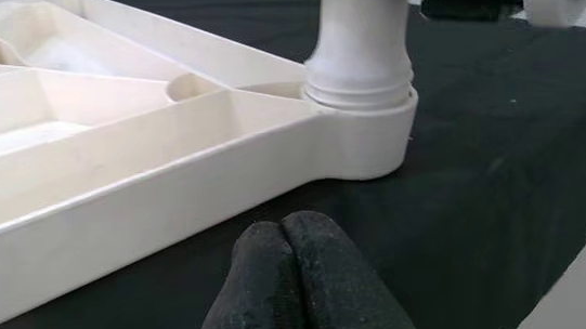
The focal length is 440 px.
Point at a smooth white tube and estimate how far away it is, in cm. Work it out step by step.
Position in the image: (360, 67)
Edges: (316, 47), (405, 47)
Apparent span = 405 - 316 = 89 px
Actual span: about 3.7 cm
Depth = focal length * actual span / apparent span = 440 * 3.7 / 89 = 18.3 cm
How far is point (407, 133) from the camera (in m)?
0.20
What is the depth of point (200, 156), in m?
0.16
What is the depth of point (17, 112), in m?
0.27
